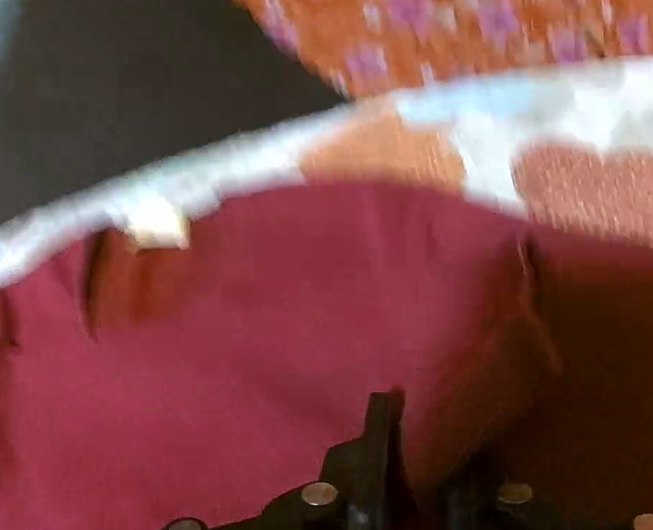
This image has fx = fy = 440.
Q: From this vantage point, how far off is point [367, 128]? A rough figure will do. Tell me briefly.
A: In camera coordinates, point [367, 128] has a depth of 263 millimetres.
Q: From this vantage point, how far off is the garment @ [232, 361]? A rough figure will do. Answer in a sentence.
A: In camera coordinates, the garment @ [232, 361] has a depth of 169 millimetres.
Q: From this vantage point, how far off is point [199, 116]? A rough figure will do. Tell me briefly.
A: In camera coordinates, point [199, 116] has a depth of 324 millimetres.
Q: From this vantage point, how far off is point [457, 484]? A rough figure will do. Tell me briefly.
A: In camera coordinates, point [457, 484] has a depth of 75 millimetres.
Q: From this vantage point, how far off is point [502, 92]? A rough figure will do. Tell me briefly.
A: In camera coordinates, point [502, 92] has a depth of 242 millimetres.
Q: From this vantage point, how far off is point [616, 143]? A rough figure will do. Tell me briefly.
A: In camera coordinates, point [616, 143] has a depth of 181 millimetres.
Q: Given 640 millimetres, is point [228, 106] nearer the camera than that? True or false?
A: true
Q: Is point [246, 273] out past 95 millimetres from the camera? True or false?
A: true
